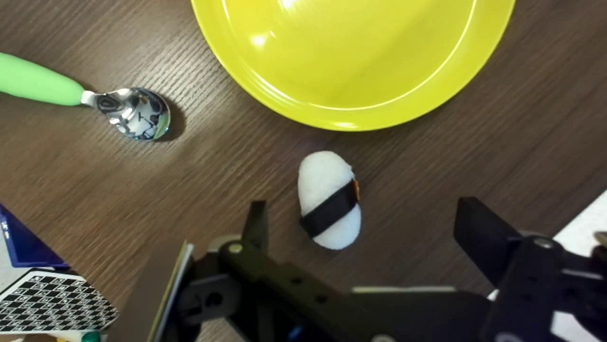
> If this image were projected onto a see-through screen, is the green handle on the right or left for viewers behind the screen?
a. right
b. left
a. right
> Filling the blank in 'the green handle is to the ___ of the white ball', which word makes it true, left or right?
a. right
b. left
b. left
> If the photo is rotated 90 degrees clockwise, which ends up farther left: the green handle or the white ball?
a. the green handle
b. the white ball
b. the white ball
